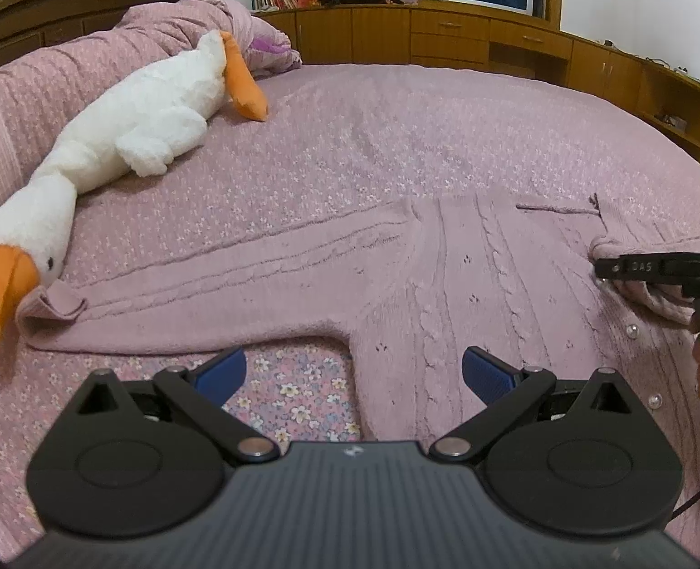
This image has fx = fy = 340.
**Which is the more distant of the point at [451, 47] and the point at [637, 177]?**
point at [451, 47]

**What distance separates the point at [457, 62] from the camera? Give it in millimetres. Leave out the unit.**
2024

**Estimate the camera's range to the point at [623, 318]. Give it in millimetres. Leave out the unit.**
228

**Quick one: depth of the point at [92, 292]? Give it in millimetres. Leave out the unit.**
285

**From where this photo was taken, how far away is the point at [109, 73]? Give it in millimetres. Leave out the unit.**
510

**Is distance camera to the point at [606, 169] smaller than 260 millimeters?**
nope

